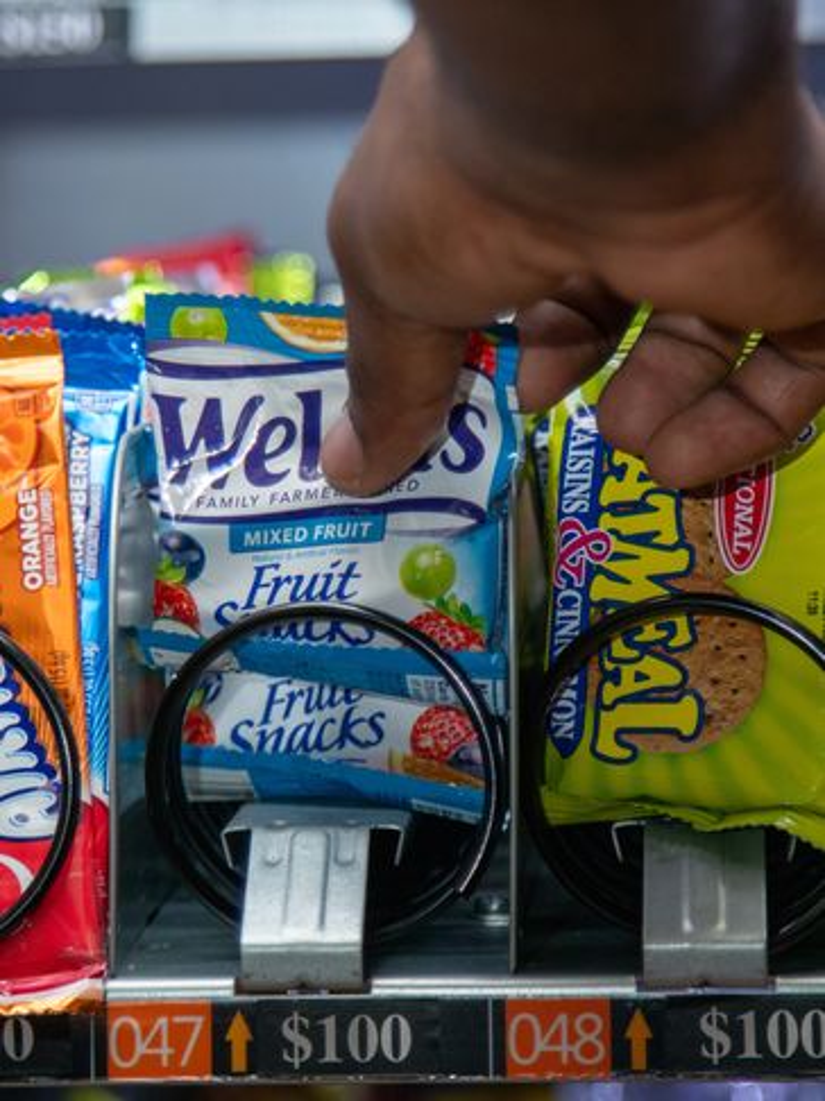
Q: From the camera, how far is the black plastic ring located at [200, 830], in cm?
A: 60.3 centimetres
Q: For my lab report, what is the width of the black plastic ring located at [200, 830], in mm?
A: 73 millimetres
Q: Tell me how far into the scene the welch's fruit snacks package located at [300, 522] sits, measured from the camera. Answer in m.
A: 0.592 metres
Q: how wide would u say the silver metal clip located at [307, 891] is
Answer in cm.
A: 3.0 centimetres
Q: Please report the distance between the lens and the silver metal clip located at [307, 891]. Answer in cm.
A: 57.6 centimetres
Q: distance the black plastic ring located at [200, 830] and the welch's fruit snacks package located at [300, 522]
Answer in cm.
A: 7.3 centimetres
